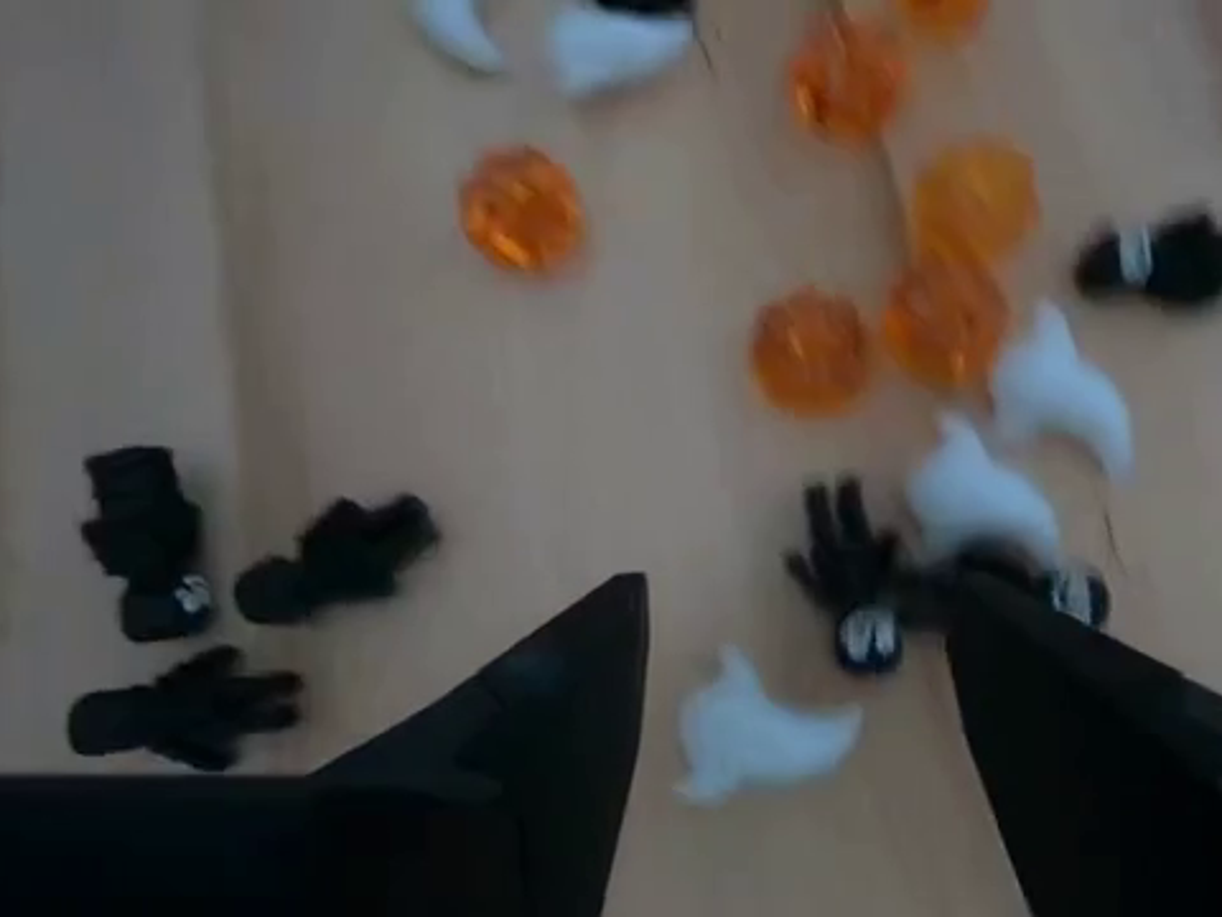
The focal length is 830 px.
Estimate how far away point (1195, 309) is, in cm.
16.0
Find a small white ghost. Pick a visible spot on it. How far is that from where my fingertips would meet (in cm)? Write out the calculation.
Where the fingertips would meet: at (798, 603), depth ≈ 10.9 cm
Small white ghost: at (759, 742), depth ≈ 13.8 cm
Ahead = object depth - fingertip depth = 13.8 - 10.9 = 2.9 cm
Right of the fingertips ≈ -0.3 cm
Down from the fingertips ≈ 2.8 cm
Distance = √(ahead² + right² + down²) = √(2.9² + (-0.3)² + 2.8²) = 4.0 cm
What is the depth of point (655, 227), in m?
0.168
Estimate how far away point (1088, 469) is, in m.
0.157
